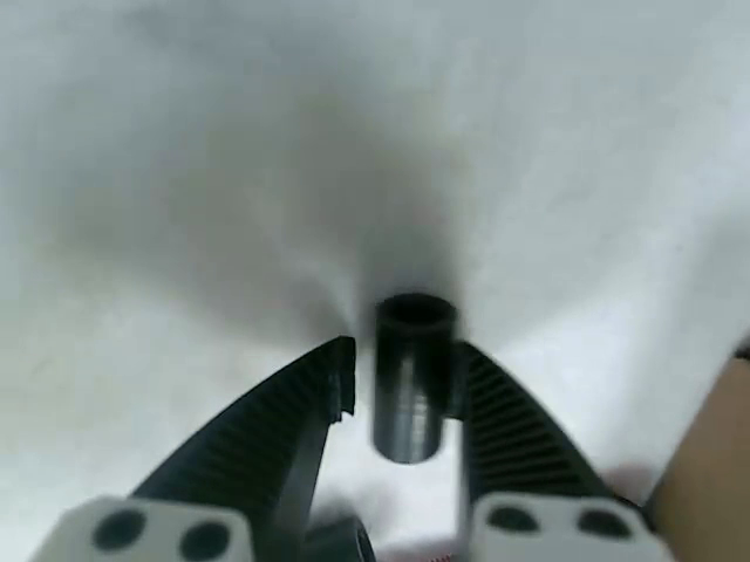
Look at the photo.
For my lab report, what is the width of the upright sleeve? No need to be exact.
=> 17 millimetres
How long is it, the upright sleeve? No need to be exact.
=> I'd guess 39 millimetres.
